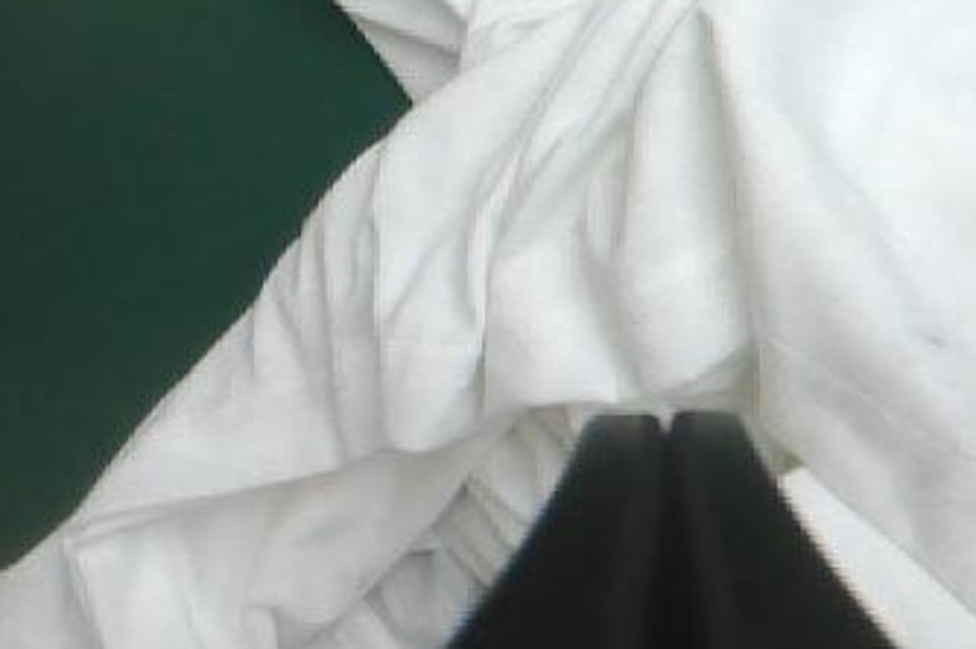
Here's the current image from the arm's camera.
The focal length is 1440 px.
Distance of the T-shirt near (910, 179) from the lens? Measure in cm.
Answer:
Around 26.6 centimetres
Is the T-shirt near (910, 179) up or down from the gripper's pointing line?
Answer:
Down
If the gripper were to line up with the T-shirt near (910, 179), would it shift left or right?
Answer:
Right
